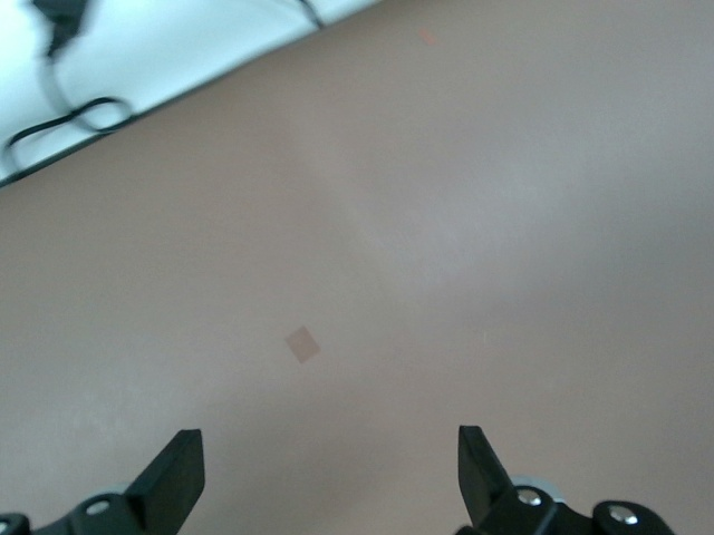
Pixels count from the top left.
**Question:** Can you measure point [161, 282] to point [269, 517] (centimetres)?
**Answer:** approximately 24.9 centimetres

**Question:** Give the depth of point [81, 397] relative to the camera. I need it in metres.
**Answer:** approximately 0.414 metres

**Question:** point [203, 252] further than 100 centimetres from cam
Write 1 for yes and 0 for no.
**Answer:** 0

